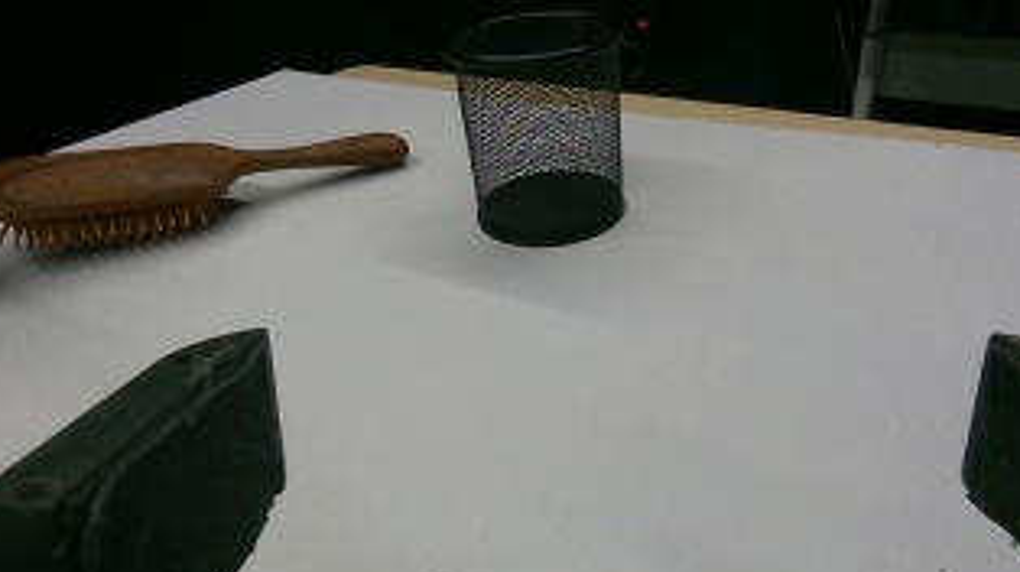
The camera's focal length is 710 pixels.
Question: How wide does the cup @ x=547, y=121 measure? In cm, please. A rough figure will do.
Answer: About 8 cm, judging by the image.

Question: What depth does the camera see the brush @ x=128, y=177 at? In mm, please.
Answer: I'd say 394 mm.

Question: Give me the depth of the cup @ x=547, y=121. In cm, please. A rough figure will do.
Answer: Around 33 cm.

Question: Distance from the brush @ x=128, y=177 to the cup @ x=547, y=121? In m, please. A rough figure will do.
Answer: 0.25 m or so.

